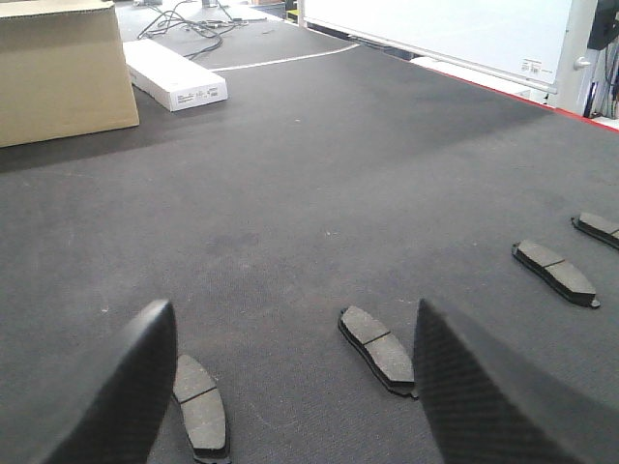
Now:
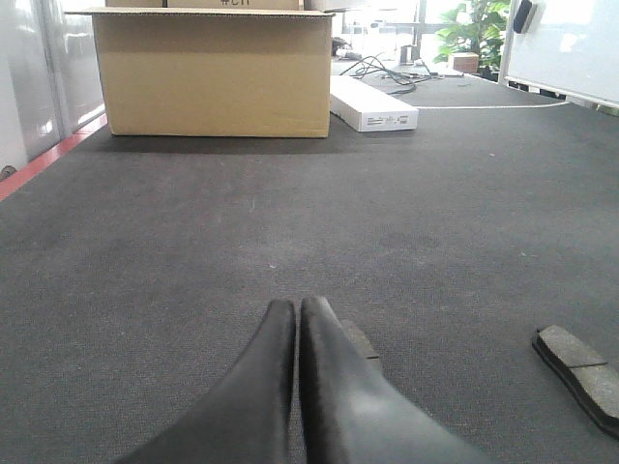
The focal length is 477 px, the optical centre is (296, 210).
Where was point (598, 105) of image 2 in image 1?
[382, 46]
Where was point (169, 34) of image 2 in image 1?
out of view
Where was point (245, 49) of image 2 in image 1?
[19, 47]
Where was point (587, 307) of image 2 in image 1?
[377, 276]
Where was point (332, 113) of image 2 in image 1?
[139, 91]
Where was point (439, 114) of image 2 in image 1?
[247, 75]
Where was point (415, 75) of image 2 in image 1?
[220, 24]
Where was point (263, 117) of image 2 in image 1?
[61, 116]
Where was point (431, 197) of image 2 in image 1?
[249, 185]
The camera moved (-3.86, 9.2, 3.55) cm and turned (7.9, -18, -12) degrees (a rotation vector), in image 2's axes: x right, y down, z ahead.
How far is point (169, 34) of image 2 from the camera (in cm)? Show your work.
Match in image 1: out of view, so can't triangulate
Estimated depth ≈ 91.6 cm
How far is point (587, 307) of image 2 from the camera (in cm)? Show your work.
Match in image 1: (377, 276)
Lens distortion: small
Without the rotation = (377, 276) rotated by (-7.9, 18, 12) degrees = (524, 391)
Shift in y = 391 - 307 = 84 px
Pixels from centre = 391 - 210 = 181 px
Depth = (focal length · move down - pixels from centre · move ahead) / shift = (477 · 9.2 - 181 · 3.55) / 84 = (4388.4 - 642.55) / 84 = 3745.85 / 84 = 44.6 cm
